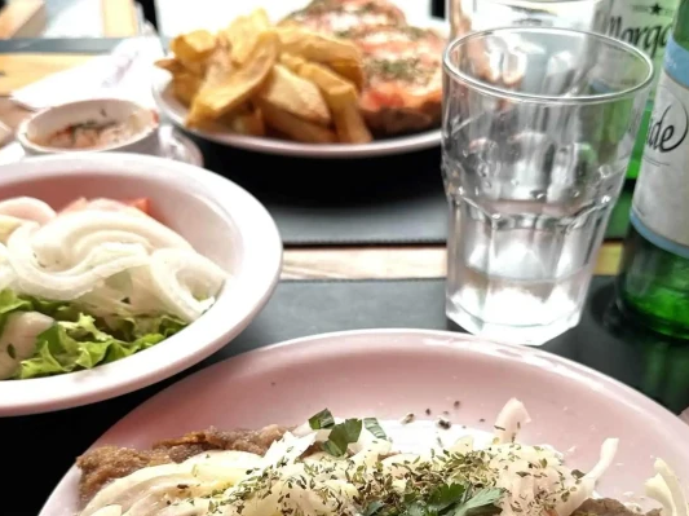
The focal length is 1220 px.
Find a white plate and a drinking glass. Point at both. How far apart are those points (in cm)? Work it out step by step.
White plate: pixel (166, 139), depth ≈ 68.6 cm
Drinking glass: pixel (533, 172), depth ≈ 56.2 cm
Offset across the image ≈ 19.0 cm
Depth offset = 68.6 - 56.2 = 12.4 cm
Straight-line distance = sqrt(offset across the image^2 + depth offset^2) = sqrt(19.0^2 + 12.4^2) = 22.7 cm
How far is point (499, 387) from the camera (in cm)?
51.1
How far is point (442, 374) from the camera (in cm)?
51.8
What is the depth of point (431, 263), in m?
0.605
